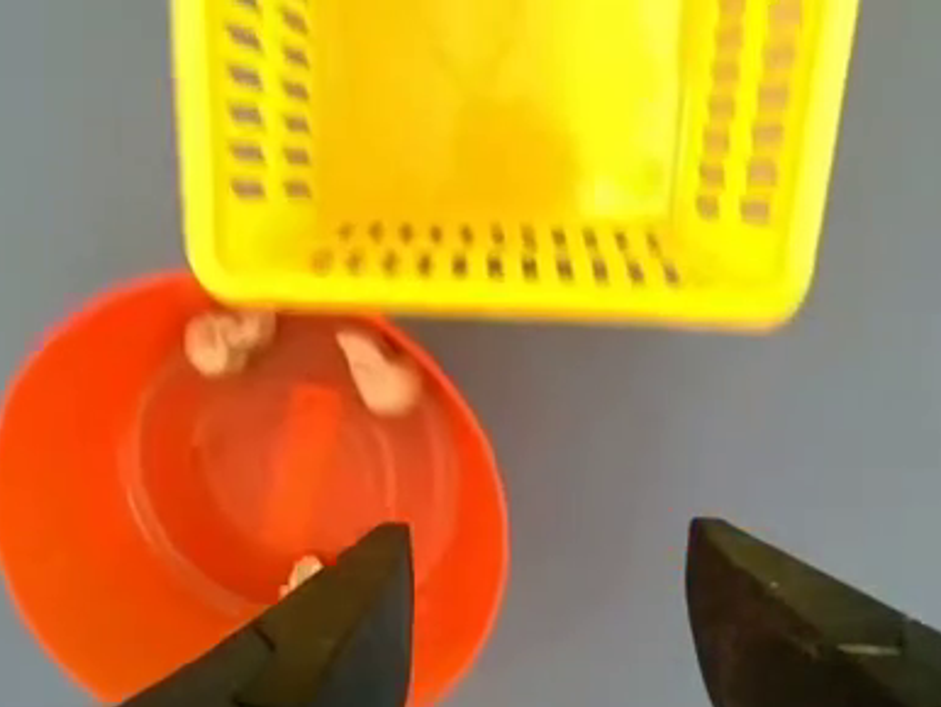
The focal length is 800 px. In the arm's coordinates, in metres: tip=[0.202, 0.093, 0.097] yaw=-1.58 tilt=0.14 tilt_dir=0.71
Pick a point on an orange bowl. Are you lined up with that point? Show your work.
Orange bowl: at (242, 527)
Spot straight below the gripper: (549, 410)
Gap right in the image ≈ -0.085 m
Gap up in the image ≈ -0.035 m
Image right, in the arm's axes = (cos(yaw), sin(yaw)) = (cos(-1.58), sin(-1.58)) = (-0.009, -1.000)
Image up, in the arm's axes = (-sin(yaw), cos(yaw)) = (1.000, -0.009)
Move = gap right × image right + gap up × image up = -0.085 × (-0.009, -1.000) + (-0.035) × (1.000, -0.009) = (-0.034, 0.085) m
Target = tip + move = (0.202, 0.093) + (-0.034, 0.085) = (0.168, 0.178) m
Distance to move = √((-0.034)² + 0.085²) = 0.092 m
Lined up (within 0.02 m)? 0.092 ≥ 0.02, so no
